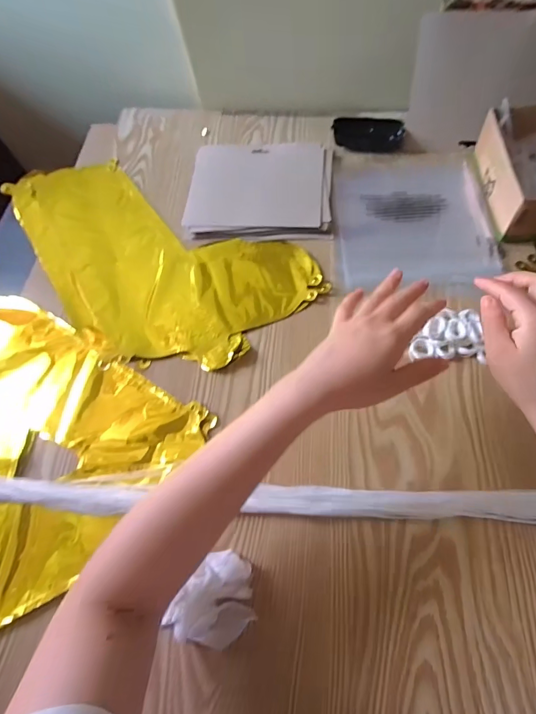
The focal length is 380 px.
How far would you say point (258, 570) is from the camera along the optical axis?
1.168 ft

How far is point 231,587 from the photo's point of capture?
34.5 cm

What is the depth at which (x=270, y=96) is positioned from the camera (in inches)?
26.03

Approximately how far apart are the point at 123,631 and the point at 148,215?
1.684 ft

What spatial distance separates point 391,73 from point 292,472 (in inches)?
26.36

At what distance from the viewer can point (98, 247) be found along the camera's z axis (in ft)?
1.863

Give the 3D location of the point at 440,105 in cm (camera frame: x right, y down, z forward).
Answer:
(26.0, -37.6, 54.5)

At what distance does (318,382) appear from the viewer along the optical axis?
0.278 metres

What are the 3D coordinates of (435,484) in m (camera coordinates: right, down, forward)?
(0.169, 0.129, 0.364)

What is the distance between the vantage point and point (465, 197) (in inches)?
20.86

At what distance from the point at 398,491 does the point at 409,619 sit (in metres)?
0.106

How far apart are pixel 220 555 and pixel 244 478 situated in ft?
0.401

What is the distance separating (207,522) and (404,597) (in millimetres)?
193

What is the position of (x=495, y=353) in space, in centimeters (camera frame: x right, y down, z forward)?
(18.6, -0.2, 28.9)

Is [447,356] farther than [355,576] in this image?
Yes

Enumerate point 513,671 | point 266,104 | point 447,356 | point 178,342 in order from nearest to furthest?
point 513,671 < point 447,356 < point 178,342 < point 266,104

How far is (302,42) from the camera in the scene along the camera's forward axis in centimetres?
60.4

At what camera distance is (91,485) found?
1.347 ft

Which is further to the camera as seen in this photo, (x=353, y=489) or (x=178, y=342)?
(x=178, y=342)

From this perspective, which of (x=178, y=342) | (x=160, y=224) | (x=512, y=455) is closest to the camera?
(x=512, y=455)

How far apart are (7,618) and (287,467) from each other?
276 mm

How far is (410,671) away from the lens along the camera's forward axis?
0.992 ft

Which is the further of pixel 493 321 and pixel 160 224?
pixel 160 224
